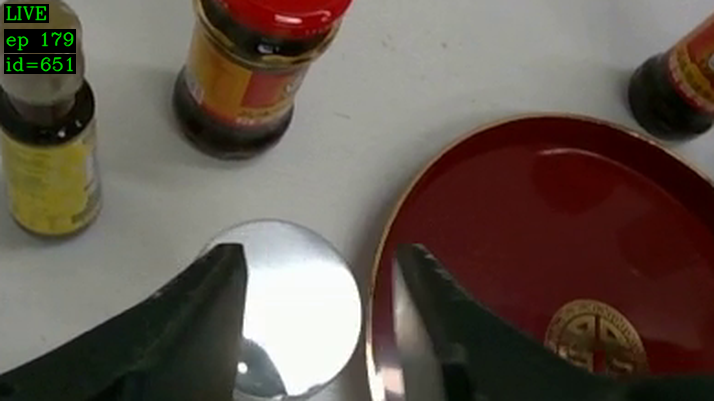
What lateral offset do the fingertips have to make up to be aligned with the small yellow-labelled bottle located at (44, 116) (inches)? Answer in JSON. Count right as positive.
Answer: {"right_in": -4.0}
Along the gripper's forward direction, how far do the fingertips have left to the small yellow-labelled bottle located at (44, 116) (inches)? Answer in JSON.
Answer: {"estimate_in": 4.0}
